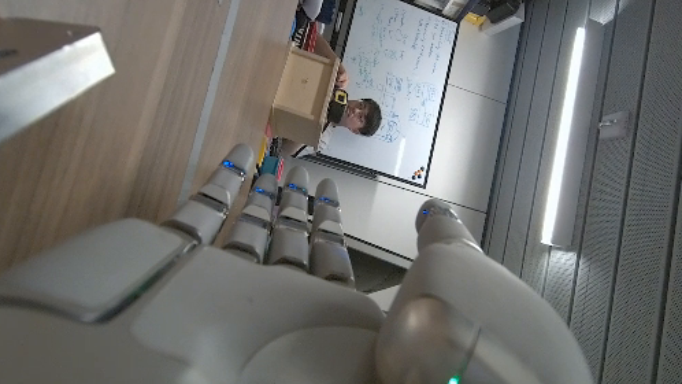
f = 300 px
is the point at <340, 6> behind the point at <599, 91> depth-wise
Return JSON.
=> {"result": true}
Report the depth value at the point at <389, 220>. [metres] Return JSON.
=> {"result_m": 2.21}
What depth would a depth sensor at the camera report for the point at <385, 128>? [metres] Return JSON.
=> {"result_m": 2.08}
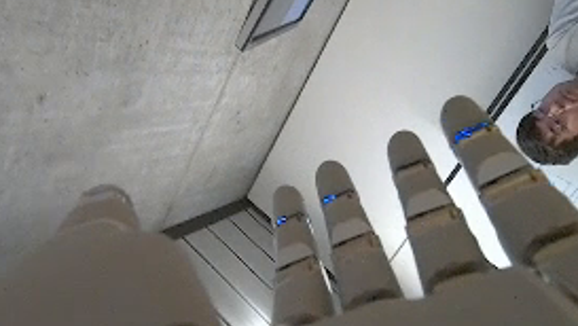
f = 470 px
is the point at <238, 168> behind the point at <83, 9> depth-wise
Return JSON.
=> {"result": true}
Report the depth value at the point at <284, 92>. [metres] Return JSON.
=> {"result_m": 2.45}
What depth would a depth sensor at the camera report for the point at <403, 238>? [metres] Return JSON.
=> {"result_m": 2.40}
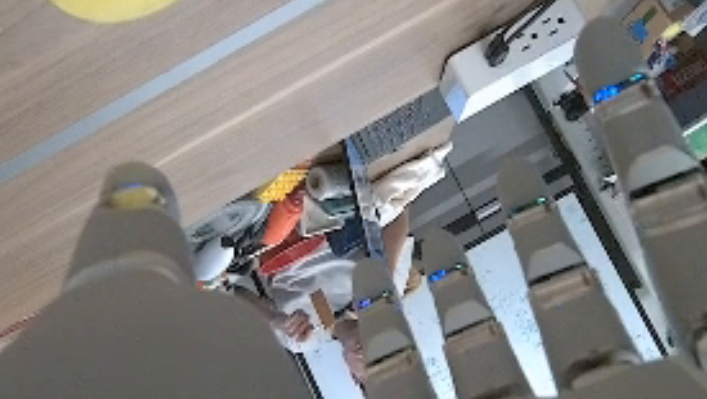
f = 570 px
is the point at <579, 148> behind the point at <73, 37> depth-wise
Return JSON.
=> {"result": true}
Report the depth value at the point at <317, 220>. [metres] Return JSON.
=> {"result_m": 0.99}
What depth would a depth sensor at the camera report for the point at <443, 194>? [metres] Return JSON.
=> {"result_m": 2.19}
